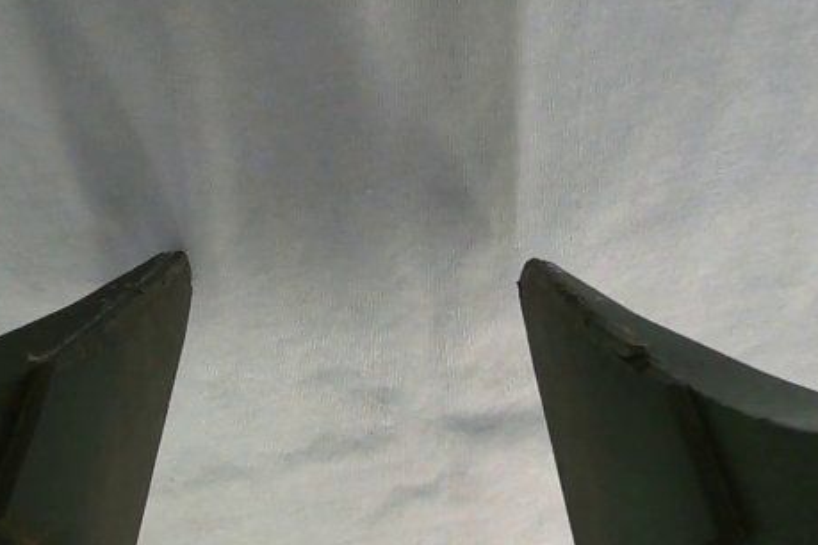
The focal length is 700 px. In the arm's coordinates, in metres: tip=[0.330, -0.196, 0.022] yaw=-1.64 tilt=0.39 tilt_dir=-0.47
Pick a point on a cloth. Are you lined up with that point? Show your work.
Cloth: at (368, 31)
Going straight down, the gripper lands at: (348, 247)
Offset right in the image: about 0.004 m
Offset up in the image: about 0.050 m
Image right, in the arm's axes = (cos(yaw), sin(yaw)) = (cos(-1.64), sin(-1.64)) = (-0.069, -0.998)
Image up, in the arm's axes = (-sin(yaw), cos(yaw)) = (0.998, -0.069)
Move = offset right * image right + offset up * image up = 0.004 * (-0.069, -0.998) + 0.050 * (0.998, -0.069) = (0.050, -0.007) m
New position = tip + move = (0.330, -0.196) + (0.050, -0.007) = (0.380, -0.203) m
Length of the move = sqrt(0.050^2 + (-0.007)^2) = 0.050 m
Lined up (within 0.02 m)? 0.050 >= 0.02, so no
